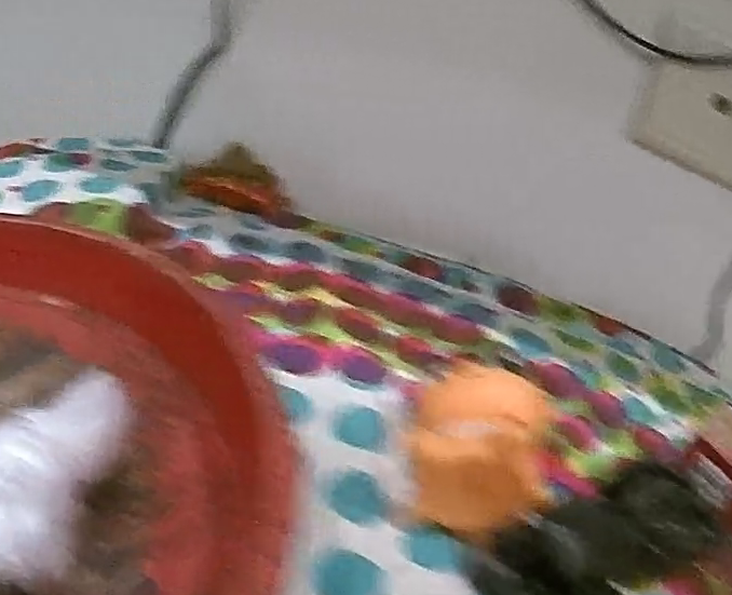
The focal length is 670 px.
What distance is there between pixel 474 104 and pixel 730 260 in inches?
7.00

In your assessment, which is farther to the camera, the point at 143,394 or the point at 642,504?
the point at 143,394

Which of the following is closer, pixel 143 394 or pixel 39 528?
pixel 39 528

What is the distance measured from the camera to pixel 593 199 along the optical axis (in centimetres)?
38.3

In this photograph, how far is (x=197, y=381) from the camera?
26.1 cm

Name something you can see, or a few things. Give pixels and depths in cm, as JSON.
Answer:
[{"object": "bag", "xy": [30, 502], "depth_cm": 16.4}, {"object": "orange toy", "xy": [484, 464], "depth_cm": 20.9}, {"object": "tray", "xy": [225, 351], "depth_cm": 24.3}]

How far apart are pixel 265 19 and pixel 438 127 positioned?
0.124 metres

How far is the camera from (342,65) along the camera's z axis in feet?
1.285

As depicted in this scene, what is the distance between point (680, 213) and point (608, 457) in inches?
6.47

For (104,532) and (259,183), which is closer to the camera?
(104,532)

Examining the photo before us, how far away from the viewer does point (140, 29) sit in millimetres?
410

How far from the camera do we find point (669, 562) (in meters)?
0.220

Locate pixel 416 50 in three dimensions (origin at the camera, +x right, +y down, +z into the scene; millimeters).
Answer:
(35, -147, 375)

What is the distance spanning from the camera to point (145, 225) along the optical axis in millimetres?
373

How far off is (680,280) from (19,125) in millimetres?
486

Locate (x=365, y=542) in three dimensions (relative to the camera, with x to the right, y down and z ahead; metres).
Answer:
(0.001, 0.084, 0.218)

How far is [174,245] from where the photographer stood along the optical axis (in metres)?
0.363

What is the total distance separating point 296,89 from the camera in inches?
16.00
